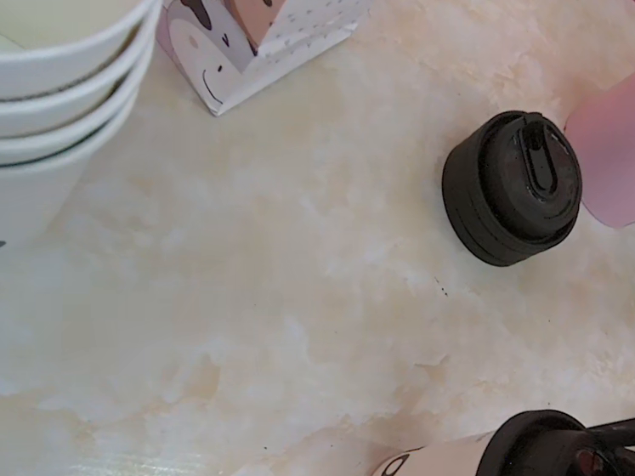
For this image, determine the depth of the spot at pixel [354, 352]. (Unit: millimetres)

319 millimetres

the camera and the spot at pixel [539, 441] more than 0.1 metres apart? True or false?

true

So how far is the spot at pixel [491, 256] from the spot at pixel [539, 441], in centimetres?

18.1 centimetres

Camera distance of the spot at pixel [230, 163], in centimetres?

32.2 centimetres

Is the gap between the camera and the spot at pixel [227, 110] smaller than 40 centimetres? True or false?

true

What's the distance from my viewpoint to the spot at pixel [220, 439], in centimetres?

27.3 centimetres

